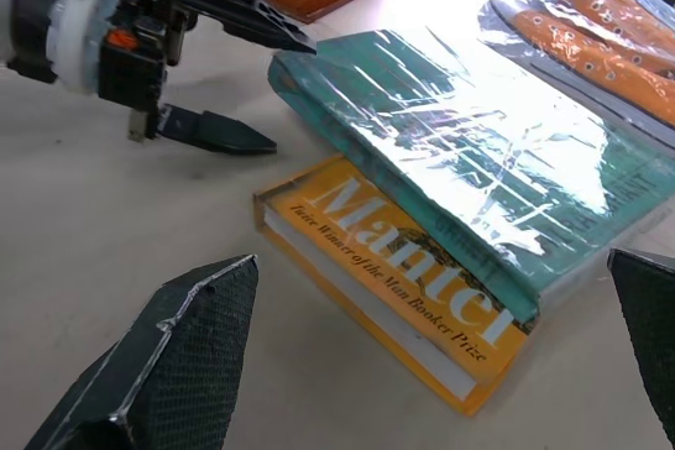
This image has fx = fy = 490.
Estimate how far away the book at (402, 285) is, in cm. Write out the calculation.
Real size ≈ 14.9 cm
Opposite edges: (286, 183), (504, 375)
Size in pixels = √((504 - 286)² + (375 - 183)²) = 290 px
Distance from the camera = focal length × real size / size in pixels = 490 × 14.9 / 290 = 25.2 cm
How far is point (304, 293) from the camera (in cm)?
23.8
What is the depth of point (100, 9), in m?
0.230
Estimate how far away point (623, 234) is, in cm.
26.3
